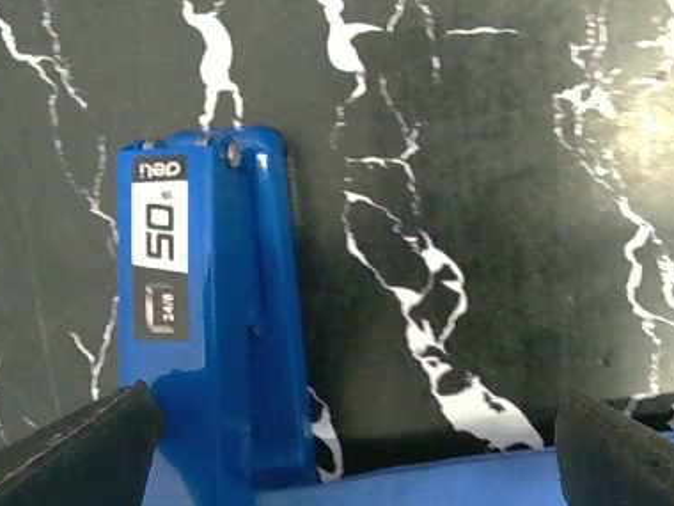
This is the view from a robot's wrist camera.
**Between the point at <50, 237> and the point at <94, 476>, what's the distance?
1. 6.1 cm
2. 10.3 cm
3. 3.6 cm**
2

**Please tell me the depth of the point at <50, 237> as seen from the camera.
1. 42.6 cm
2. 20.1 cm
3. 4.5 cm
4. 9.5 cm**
2

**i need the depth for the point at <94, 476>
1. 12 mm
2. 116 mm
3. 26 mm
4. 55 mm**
2

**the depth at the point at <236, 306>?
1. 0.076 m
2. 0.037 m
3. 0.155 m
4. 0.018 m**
3

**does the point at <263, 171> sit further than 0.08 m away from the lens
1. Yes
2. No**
1

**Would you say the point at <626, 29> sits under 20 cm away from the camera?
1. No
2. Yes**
2

